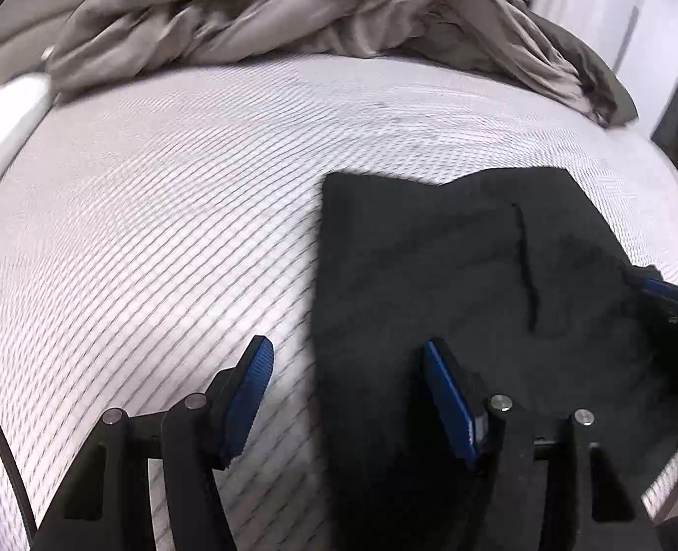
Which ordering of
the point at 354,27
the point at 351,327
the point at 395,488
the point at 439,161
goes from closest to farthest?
the point at 395,488, the point at 351,327, the point at 439,161, the point at 354,27

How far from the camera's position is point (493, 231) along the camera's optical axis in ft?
0.66

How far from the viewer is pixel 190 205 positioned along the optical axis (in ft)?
0.68

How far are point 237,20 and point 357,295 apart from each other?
1.682ft

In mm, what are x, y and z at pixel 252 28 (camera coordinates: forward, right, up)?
(371, -152, 417)

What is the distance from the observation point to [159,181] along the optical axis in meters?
0.22

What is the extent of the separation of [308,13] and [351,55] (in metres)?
0.15

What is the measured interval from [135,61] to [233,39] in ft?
0.60

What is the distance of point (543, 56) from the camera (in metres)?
0.47

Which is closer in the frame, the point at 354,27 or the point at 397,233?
the point at 397,233

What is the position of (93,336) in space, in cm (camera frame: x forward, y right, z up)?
(13.6, -14.9, -3.8)

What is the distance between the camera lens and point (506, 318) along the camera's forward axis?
0.17m

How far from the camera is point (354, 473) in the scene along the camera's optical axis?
0.383ft

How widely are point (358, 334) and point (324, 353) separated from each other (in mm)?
20

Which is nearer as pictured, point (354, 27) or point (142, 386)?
point (142, 386)

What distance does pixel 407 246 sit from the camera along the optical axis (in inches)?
7.44

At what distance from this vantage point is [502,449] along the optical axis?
0.06 metres

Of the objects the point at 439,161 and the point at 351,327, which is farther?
the point at 439,161

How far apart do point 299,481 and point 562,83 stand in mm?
987

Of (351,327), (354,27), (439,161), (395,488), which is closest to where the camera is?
(395,488)

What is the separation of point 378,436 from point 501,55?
32.28 inches

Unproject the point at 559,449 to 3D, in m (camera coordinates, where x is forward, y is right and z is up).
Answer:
(0.059, 0.063, -0.051)

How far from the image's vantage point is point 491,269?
7.25 inches
